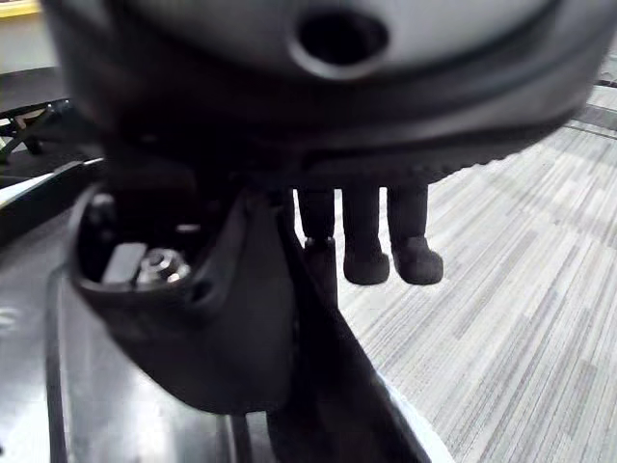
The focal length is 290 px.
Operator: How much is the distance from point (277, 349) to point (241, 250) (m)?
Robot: 0.037 m.
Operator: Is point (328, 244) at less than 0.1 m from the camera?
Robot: Nope.
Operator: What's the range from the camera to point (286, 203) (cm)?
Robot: 10.8 cm.
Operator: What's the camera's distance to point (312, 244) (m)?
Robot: 0.132 m.
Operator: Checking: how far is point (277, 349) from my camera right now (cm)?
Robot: 8.5 cm.
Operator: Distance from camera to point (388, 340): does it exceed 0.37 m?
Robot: Yep.
